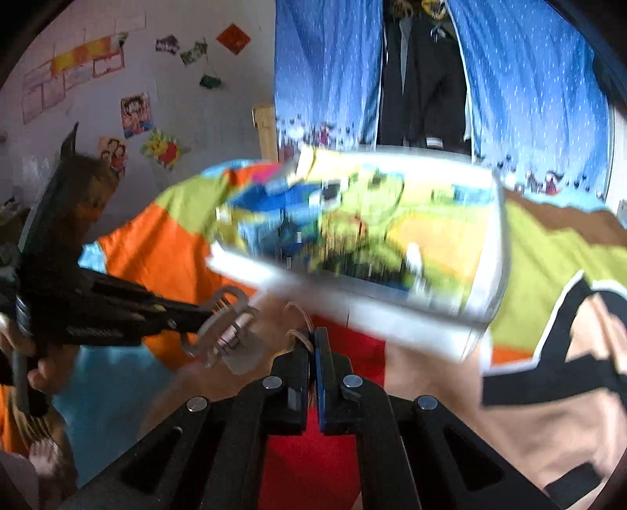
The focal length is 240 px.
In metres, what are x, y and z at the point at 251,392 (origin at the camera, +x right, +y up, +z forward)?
(-0.019, -0.040, 0.072)

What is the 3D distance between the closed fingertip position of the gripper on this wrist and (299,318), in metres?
0.13

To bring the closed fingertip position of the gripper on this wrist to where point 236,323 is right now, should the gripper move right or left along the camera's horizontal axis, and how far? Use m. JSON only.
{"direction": "left", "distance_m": 0.051}

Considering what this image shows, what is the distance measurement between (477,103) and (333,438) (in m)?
1.04

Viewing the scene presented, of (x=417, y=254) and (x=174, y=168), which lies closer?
(x=417, y=254)

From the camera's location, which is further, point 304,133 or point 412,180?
point 304,133

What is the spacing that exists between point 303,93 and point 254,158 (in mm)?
1488

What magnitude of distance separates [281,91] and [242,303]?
52.21 inches

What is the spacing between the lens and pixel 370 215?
0.30 m

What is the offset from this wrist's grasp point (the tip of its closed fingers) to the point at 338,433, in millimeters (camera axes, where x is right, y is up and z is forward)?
(8, -16, -63)

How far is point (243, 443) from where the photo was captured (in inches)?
1.97

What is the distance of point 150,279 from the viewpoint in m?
0.34

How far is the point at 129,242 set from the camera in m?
0.39

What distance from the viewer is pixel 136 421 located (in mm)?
160

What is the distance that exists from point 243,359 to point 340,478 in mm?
127

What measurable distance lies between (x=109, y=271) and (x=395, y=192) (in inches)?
19.72

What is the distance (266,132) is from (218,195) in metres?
1.28

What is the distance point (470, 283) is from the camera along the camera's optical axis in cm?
19.5

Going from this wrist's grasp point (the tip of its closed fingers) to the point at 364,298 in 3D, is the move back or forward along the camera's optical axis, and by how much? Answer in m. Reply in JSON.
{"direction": "forward", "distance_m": 0.095}

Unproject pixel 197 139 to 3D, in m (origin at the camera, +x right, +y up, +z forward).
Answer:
(-1.031, 1.224, 1.790)

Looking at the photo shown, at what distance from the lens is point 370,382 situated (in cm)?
7.7

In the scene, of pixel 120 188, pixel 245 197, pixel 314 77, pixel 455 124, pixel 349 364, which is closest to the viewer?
pixel 349 364

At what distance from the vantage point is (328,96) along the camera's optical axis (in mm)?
923

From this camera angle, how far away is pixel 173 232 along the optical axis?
43.4 centimetres

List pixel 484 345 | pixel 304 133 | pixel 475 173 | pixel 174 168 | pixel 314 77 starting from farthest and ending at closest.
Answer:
1. pixel 174 168
2. pixel 304 133
3. pixel 314 77
4. pixel 475 173
5. pixel 484 345

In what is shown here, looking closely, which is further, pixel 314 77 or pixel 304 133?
pixel 304 133

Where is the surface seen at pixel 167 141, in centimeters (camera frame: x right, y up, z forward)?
(-123.2, 114.0, 158.4)
